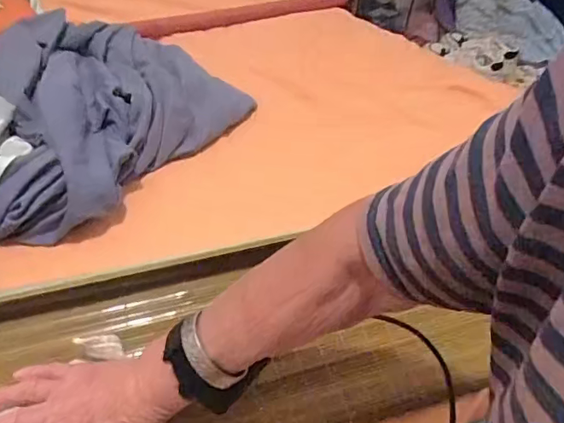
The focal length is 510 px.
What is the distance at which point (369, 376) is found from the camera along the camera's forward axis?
0.51m

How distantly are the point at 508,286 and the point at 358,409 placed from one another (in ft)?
0.93

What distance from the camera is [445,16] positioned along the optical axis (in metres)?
1.63

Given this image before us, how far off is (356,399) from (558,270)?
31.0cm

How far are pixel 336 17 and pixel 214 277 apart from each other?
79.0 centimetres

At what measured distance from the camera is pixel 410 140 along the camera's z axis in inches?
33.26

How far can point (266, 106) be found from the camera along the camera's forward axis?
0.81 metres

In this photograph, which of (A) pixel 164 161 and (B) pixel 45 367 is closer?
(B) pixel 45 367

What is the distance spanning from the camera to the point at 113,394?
419 millimetres

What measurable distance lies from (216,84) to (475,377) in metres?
0.55

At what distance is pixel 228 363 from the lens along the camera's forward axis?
0.39m

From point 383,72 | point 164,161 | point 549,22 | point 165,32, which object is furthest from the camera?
point 549,22

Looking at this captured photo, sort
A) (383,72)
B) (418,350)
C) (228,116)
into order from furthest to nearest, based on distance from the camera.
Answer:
(383,72) → (228,116) → (418,350)

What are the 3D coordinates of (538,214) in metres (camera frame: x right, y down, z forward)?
(0.105, 0.001, 0.218)

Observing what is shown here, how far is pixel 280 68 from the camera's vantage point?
44.01 inches

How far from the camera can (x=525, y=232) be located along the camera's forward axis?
0.22 metres

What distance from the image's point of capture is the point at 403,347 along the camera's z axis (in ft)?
1.72

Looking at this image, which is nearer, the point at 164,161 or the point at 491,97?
the point at 164,161

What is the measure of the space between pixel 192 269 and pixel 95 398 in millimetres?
158

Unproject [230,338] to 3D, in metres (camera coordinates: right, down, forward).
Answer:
(-0.038, 0.093, 0.379)

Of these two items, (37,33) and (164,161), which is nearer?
(164,161)

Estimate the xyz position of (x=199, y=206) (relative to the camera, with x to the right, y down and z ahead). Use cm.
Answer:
(-11.9, -0.7, 72.8)

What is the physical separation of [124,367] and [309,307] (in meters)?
0.19
